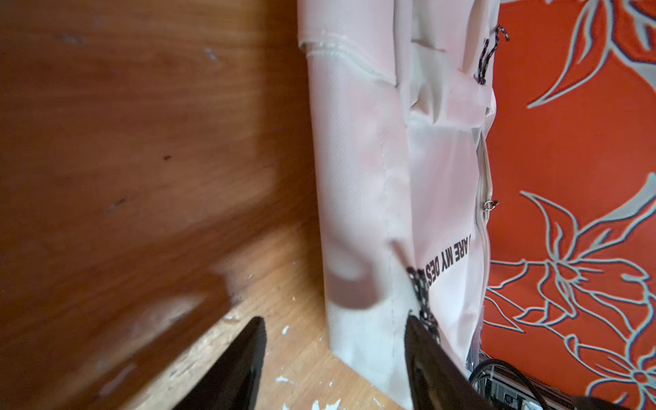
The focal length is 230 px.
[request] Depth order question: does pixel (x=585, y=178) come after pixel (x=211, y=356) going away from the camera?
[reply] yes
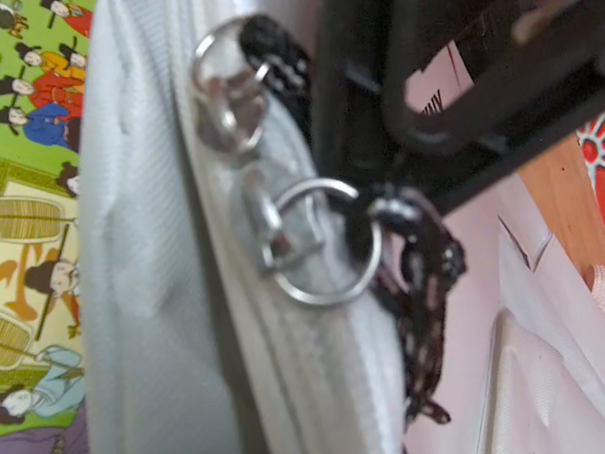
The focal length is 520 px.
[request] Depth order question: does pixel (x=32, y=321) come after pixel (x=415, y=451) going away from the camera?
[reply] no
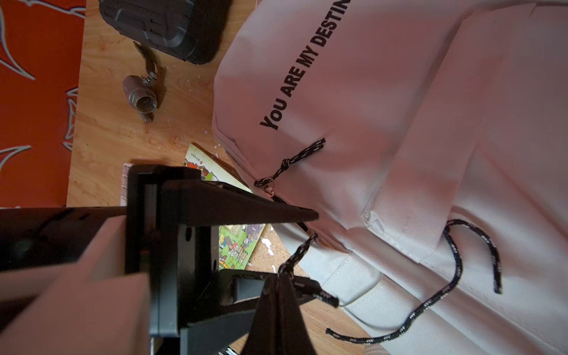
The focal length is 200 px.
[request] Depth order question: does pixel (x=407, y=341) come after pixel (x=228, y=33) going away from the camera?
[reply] no
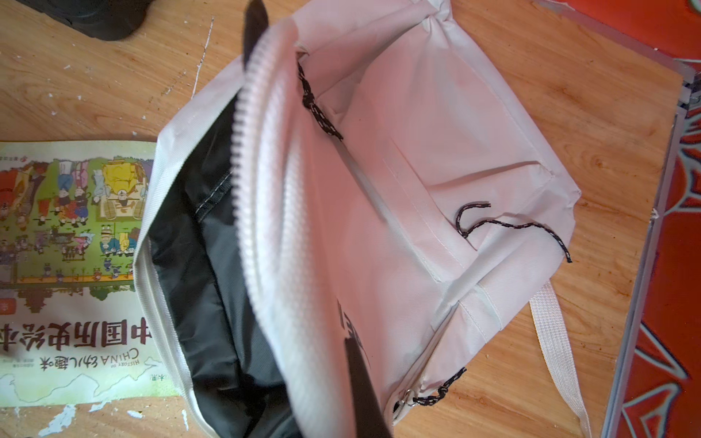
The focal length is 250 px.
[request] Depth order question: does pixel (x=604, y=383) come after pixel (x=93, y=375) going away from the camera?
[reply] yes
